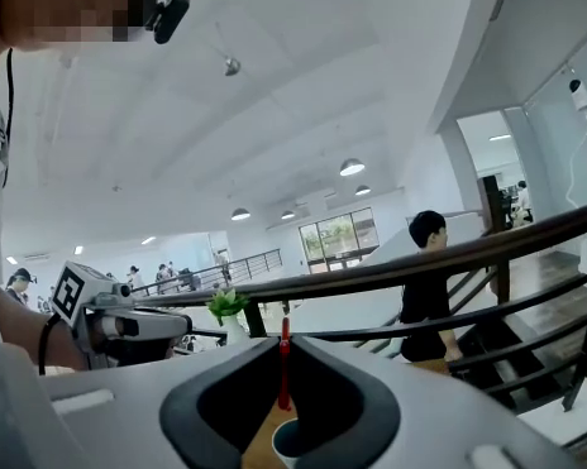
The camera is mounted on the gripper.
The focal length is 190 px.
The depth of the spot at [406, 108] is 244.9 cm.
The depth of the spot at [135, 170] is 345.3 cm.
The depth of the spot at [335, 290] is 59.6 cm.
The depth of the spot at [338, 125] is 423.6 cm.
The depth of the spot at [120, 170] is 317.8 cm.
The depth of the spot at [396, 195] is 555.7 cm.
